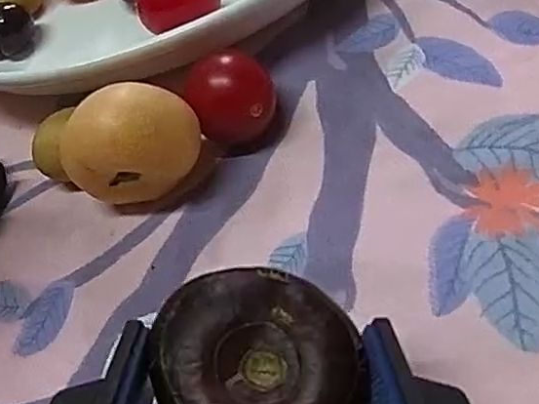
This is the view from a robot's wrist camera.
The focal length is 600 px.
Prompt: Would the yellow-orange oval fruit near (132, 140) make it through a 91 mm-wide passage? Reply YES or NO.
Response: YES

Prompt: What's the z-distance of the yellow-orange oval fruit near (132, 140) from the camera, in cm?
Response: 17.0 cm

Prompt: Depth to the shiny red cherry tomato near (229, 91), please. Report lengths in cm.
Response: 18.7 cm

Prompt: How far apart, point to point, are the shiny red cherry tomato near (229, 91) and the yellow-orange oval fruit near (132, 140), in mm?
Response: 36 mm

